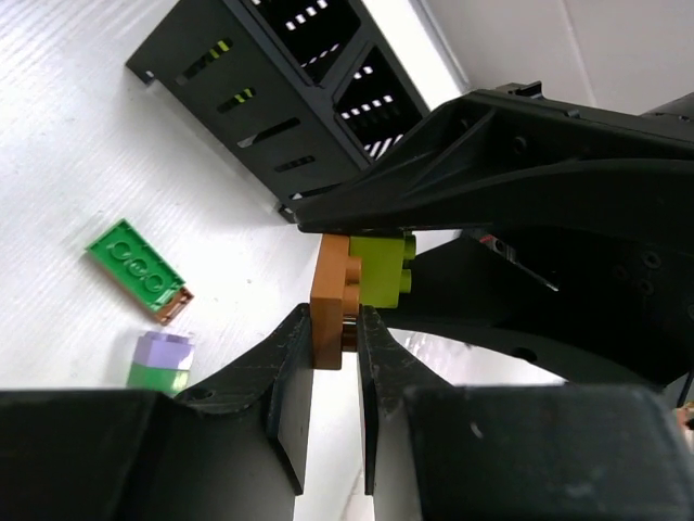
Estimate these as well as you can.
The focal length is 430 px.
the spot at pixel column 7, row 293 depth value:
10.4 inches
depth at the spot at pixel column 322, row 126:
11.0 inches
orange lego position in the image:
column 329, row 304
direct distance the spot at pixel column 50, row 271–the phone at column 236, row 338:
phone not found
